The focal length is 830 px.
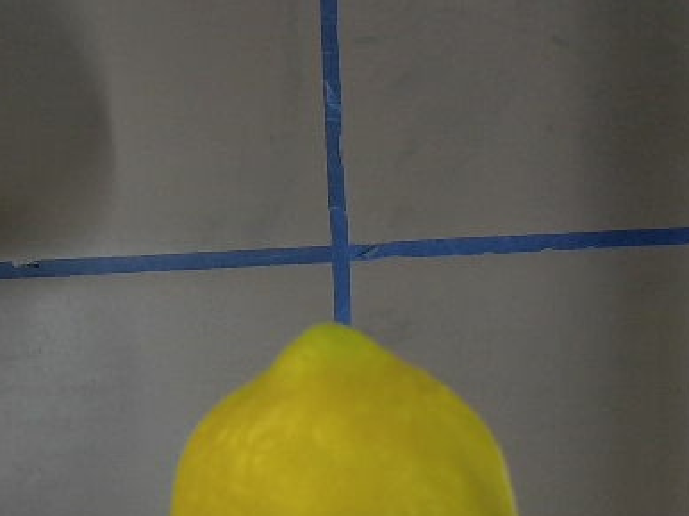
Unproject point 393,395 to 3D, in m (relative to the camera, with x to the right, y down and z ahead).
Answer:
(0.008, 0.024, 0.144)

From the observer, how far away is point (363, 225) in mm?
486

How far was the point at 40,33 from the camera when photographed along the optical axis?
0.458 metres

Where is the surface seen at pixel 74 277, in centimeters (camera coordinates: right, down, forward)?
(-15.7, 1.1, 47.2)

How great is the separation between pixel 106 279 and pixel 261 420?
355mm

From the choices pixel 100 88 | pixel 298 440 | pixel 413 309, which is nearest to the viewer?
pixel 298 440

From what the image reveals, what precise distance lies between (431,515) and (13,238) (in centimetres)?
39.8

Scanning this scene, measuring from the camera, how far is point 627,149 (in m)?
0.497

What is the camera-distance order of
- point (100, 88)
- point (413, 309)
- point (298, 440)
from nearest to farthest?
1. point (298, 440)
2. point (100, 88)
3. point (413, 309)

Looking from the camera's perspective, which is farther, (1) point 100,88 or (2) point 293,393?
(1) point 100,88

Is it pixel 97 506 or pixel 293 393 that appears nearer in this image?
pixel 293 393

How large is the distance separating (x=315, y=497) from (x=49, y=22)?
0.404 metres

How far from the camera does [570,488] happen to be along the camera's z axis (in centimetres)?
51.4

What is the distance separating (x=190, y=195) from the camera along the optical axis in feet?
1.555

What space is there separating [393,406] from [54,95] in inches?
15.01

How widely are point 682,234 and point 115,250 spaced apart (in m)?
0.332

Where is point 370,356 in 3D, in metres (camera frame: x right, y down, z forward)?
(0.005, 0.018, 0.155)

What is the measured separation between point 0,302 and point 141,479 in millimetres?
134

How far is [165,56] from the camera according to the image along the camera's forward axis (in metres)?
0.465

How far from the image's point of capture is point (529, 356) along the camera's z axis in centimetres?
50.3

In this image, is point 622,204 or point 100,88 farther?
point 622,204

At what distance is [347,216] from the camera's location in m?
0.485

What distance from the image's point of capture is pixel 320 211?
1.583ft
